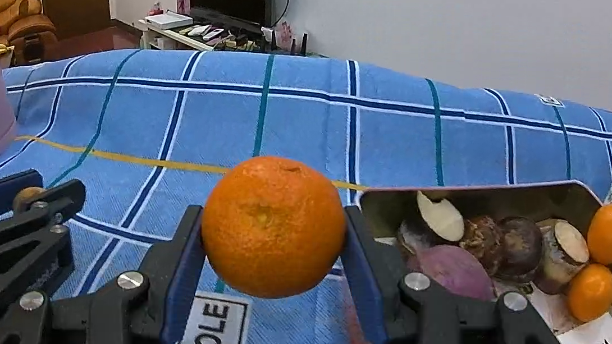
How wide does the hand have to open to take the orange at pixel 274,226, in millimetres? 43 mm
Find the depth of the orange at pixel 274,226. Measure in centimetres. 9.3 cm
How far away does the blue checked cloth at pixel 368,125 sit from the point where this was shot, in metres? 0.286 m
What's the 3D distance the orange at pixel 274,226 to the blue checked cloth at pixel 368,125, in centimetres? 21.2 cm
